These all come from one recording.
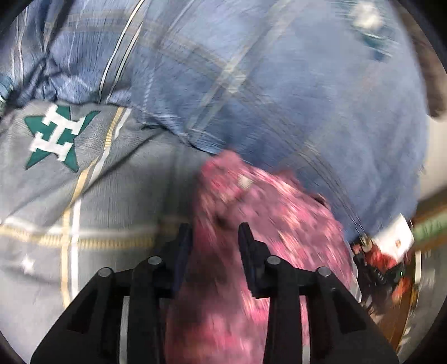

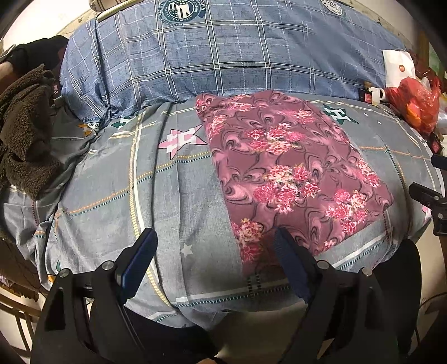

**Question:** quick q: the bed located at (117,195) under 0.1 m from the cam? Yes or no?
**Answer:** No.

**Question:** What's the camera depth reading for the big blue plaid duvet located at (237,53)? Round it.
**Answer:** Around 0.39 m.

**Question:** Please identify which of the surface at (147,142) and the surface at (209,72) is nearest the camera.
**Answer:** The surface at (147,142) is nearer.

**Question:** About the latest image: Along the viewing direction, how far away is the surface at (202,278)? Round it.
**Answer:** The surface at (202,278) sits about 0.15 m away.

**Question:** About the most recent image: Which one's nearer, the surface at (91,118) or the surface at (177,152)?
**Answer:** Looks like the surface at (177,152).

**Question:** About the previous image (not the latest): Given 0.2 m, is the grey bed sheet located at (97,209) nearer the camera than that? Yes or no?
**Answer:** Yes.

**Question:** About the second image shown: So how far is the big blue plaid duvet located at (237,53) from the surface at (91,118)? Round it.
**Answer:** 0.50 m or so.

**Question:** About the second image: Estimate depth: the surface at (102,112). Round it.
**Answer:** That's 0.43 m.

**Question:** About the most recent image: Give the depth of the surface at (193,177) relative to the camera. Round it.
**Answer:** 0.23 m or so.

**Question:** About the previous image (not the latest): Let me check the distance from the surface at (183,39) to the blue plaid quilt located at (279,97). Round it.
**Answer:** Around 0.12 m, point to point.

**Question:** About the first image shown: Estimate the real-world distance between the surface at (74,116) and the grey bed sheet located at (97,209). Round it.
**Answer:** That's roughly 0.11 m.

